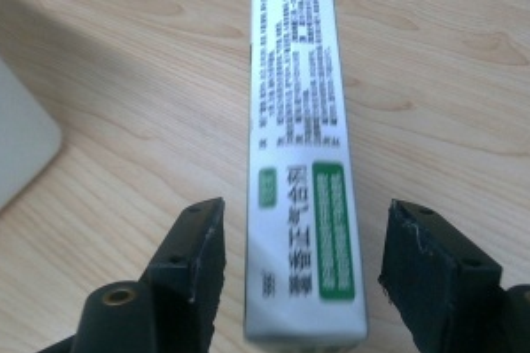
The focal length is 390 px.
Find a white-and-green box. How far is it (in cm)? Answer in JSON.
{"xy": [305, 313], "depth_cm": 8.7}
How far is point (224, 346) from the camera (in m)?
0.174
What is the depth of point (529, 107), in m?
0.214
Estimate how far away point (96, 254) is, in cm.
19.6
